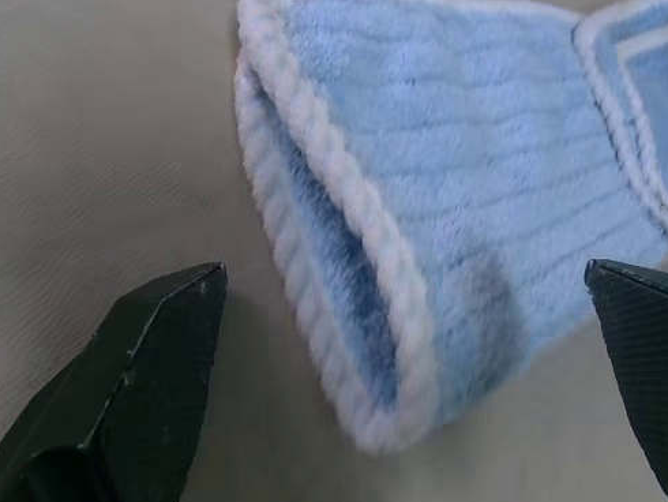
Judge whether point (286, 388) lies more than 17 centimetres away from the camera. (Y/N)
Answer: N
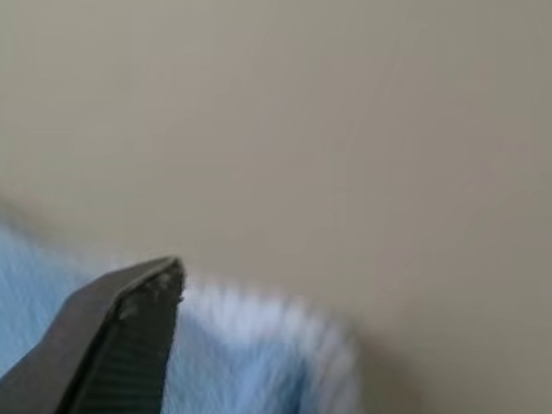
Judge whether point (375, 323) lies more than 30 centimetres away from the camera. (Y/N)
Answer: N
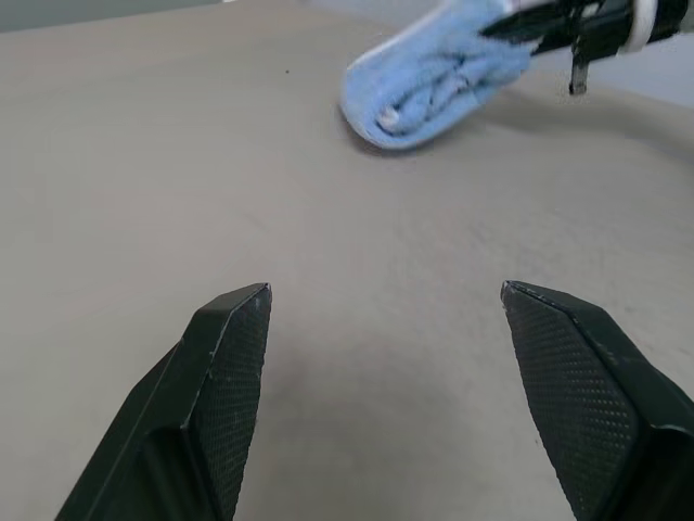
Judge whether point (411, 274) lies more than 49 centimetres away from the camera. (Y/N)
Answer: N
